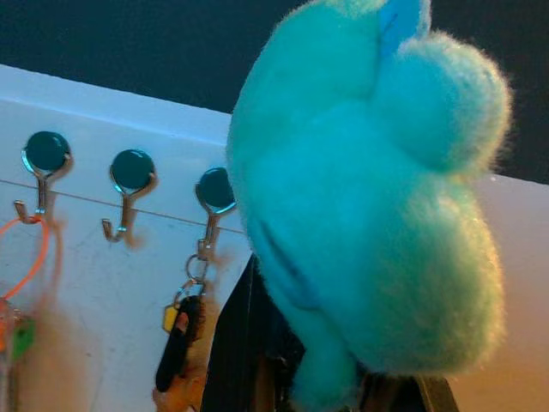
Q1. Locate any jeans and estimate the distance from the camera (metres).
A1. Not in the image.

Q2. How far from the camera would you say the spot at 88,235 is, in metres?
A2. 0.169

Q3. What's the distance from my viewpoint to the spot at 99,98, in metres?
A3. 0.170

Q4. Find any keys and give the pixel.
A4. 182,340

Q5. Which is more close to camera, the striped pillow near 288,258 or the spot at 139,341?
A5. Not in frame.

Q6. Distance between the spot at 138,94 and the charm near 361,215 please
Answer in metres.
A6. 0.150

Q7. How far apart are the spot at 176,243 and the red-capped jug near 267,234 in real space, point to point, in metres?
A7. Not visible.

